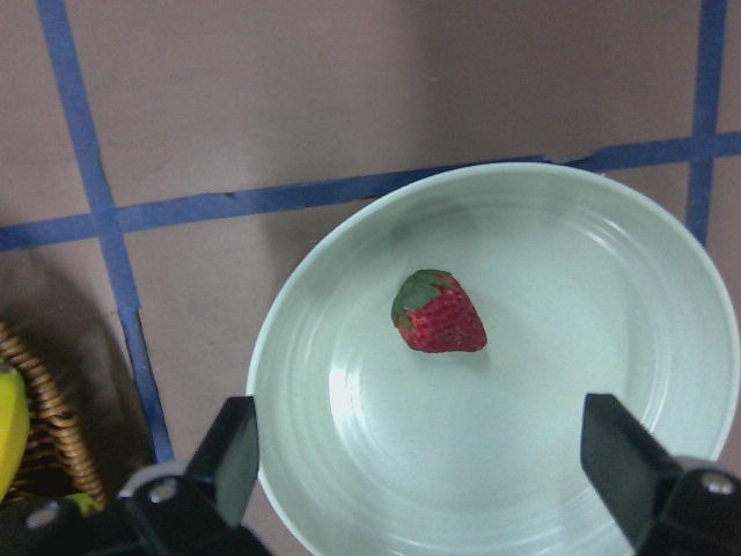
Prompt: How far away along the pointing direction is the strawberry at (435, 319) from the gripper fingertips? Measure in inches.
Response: 1.7 inches

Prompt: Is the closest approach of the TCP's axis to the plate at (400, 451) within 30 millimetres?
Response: No

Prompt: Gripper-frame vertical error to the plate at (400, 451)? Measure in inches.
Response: Down by 2.1 inches

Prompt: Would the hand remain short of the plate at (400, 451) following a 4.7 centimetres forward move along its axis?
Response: Yes

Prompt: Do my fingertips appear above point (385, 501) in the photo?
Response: Yes

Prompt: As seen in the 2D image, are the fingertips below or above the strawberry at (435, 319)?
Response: Below

